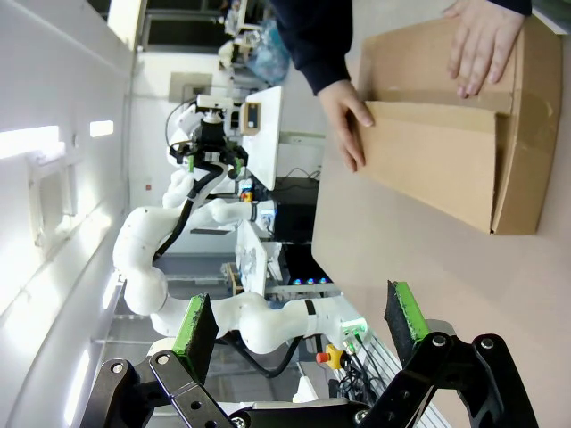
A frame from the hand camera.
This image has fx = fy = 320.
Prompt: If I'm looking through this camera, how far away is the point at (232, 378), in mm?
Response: The camera is 3557 millimetres from the point at (232, 378).

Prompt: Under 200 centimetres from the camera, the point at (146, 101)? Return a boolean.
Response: False

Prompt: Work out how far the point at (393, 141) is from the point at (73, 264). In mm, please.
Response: It's about 3514 millimetres.

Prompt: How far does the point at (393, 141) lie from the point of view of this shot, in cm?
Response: Approximately 42.6 centimetres.

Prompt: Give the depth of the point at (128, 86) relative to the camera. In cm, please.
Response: 506.2 centimetres from the camera.

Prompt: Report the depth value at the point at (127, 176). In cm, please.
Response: I'd say 548.1 centimetres.

